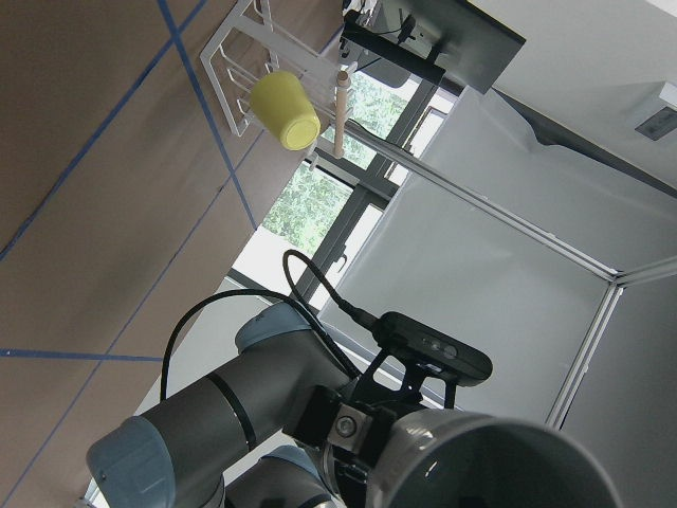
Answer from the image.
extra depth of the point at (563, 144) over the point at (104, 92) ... 240 centimeters
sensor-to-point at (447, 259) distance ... 263 centimeters
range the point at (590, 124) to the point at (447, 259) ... 112 centimeters
